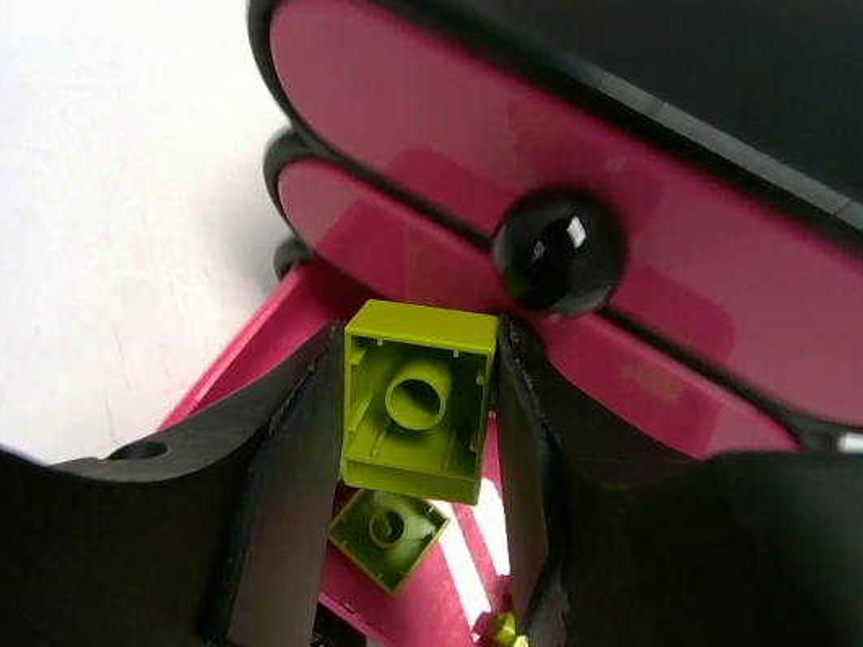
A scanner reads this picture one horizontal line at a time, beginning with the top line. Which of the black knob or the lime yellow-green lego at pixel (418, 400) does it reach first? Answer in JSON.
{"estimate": "the black knob"}
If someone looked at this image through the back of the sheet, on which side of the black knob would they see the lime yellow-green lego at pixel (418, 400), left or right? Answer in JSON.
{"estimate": "right"}
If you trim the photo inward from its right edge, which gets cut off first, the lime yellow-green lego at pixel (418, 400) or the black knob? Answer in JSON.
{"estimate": "the black knob"}
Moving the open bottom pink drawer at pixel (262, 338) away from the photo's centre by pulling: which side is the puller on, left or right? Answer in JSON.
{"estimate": "left"}
